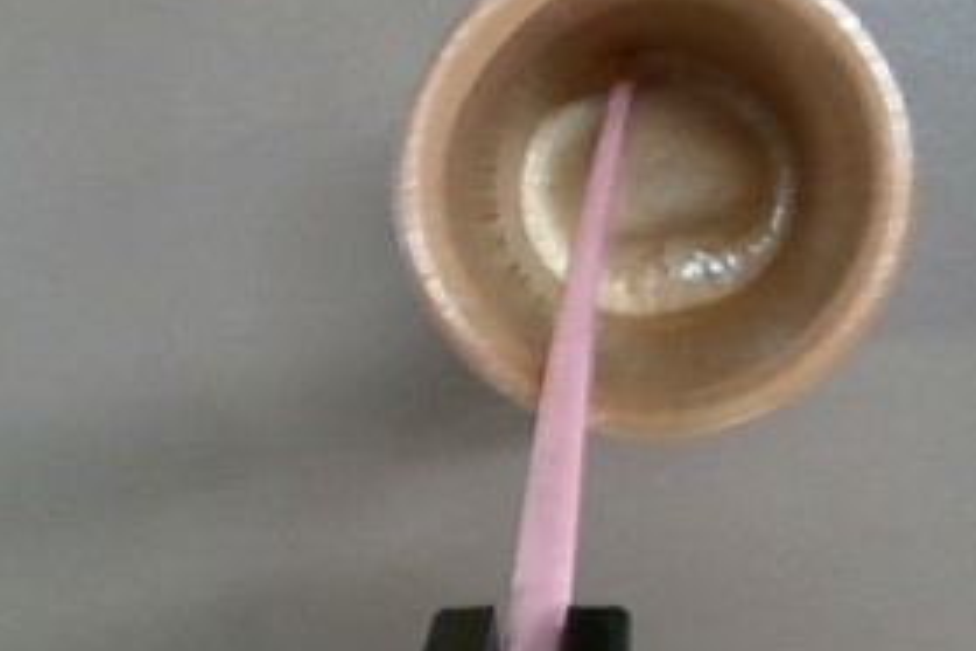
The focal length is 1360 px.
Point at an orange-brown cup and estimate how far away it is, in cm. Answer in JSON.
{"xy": [760, 222], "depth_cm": 31.0}
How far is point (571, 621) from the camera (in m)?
0.155
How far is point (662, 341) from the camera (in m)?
0.277
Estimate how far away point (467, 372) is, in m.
0.339
